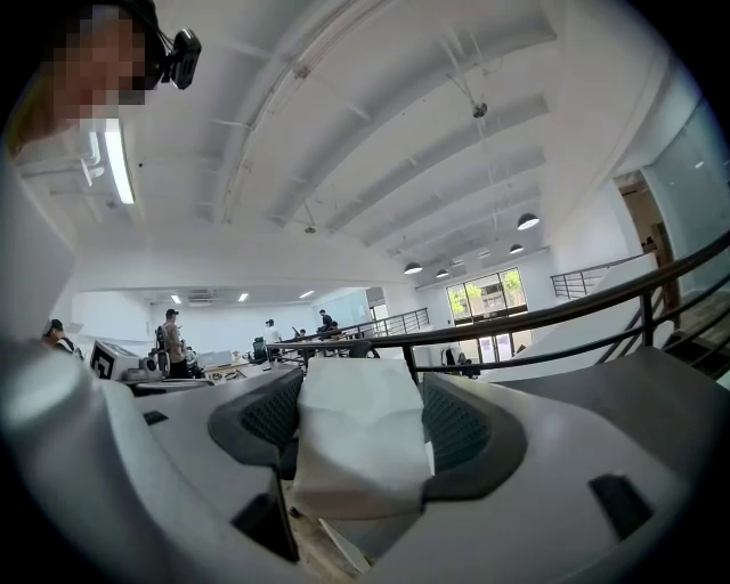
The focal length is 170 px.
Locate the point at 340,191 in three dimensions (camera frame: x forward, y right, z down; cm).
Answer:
(351.3, -51.4, -225.6)

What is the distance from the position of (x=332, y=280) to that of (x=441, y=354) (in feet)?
22.757

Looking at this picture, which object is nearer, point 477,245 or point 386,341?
point 386,341

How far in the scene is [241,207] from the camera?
2.918 meters

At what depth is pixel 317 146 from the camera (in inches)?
86.47

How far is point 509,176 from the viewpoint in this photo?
304.0 cm

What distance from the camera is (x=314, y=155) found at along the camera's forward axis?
7.721 feet

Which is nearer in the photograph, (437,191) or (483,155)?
(483,155)

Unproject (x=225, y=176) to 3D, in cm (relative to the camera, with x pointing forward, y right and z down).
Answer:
(187.6, -206.2, -173.3)

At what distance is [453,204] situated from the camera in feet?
13.337

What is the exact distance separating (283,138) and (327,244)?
3089mm

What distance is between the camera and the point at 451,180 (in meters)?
3.504

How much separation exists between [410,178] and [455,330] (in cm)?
352.8

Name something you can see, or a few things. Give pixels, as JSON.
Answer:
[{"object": "white folded tissue", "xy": [359, 439]}]

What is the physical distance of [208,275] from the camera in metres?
2.515

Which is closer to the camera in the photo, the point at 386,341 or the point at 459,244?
the point at 386,341

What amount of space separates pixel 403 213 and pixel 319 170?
9.617 feet

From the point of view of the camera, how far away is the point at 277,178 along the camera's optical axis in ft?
8.507
